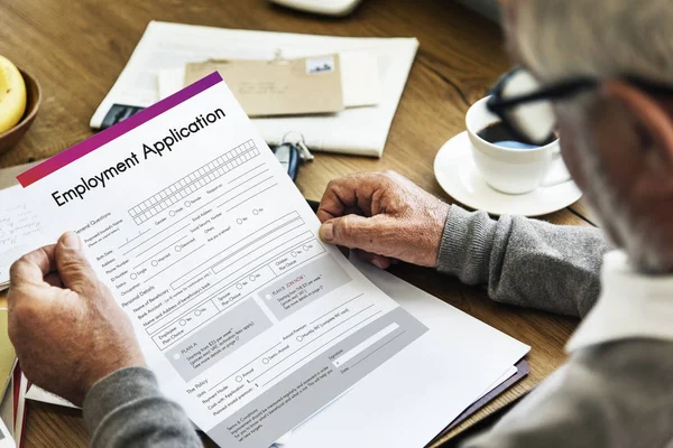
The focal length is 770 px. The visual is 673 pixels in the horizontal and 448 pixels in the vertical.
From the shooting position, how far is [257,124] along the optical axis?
1148 mm

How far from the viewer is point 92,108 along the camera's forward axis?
1.20 m

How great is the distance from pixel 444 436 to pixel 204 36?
0.81 metres

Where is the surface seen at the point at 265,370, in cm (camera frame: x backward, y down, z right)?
(-83, 16, -8)

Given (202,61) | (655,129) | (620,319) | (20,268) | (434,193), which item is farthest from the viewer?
(202,61)

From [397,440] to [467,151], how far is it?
1.52 ft

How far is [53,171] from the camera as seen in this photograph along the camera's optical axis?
0.85 metres

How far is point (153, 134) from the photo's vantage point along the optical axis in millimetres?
893

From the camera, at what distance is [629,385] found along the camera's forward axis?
1.81 ft

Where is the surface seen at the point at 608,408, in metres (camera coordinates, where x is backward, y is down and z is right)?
(-0.55, 0.13, 0.19)

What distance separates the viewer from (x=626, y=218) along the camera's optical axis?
0.55 m

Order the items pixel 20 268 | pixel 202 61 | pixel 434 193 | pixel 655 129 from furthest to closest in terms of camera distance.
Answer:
pixel 202 61 → pixel 434 193 → pixel 20 268 → pixel 655 129

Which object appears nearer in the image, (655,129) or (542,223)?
(655,129)

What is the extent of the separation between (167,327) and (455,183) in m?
0.43

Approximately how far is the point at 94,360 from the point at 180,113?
0.99 ft

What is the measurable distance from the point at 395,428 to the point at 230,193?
0.33m

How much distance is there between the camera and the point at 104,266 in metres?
0.84

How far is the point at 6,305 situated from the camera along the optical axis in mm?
917

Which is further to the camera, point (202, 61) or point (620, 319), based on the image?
point (202, 61)

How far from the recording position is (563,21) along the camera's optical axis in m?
0.49

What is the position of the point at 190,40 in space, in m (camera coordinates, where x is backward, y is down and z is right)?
(-1.30, -0.31, -0.25)

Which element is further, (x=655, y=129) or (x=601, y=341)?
(x=601, y=341)

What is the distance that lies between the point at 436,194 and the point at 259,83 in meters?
0.34
